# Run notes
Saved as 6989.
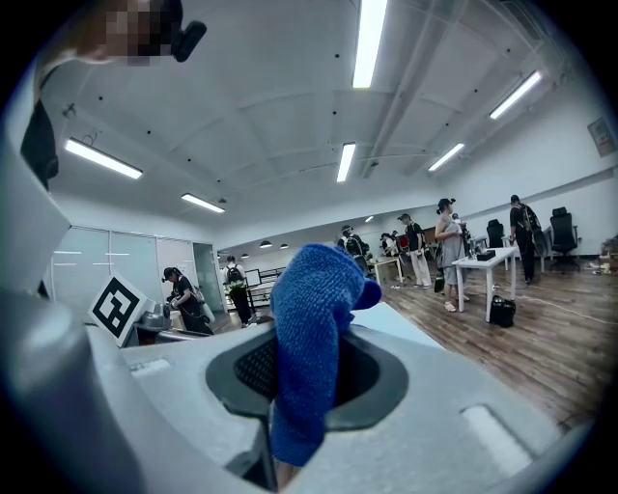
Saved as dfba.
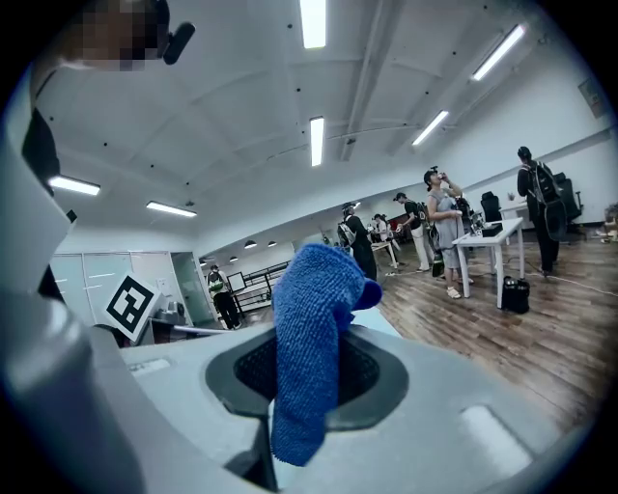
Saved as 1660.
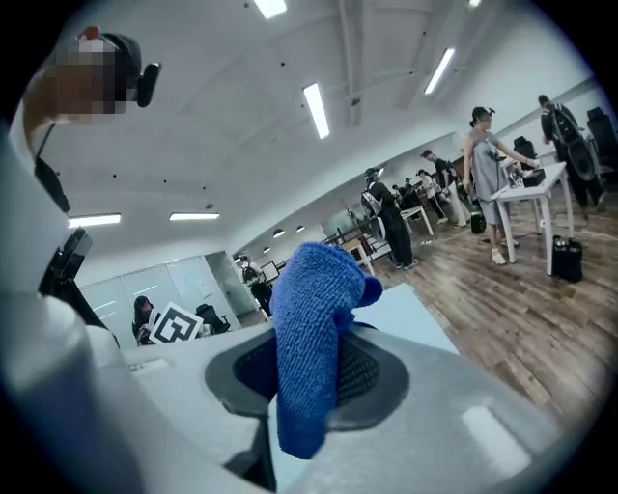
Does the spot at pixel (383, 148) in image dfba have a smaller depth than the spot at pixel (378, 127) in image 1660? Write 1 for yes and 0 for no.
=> 0
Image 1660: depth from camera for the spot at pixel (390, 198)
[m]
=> 1.98 metres.
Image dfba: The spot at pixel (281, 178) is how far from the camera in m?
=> 3.89 metres.
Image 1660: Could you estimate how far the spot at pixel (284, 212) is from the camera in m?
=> 3.98 metres.
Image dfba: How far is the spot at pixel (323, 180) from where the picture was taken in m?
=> 3.94 metres.
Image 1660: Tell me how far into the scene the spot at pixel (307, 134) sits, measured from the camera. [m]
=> 3.09 metres.
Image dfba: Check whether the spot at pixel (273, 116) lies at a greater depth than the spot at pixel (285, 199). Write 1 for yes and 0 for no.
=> 0
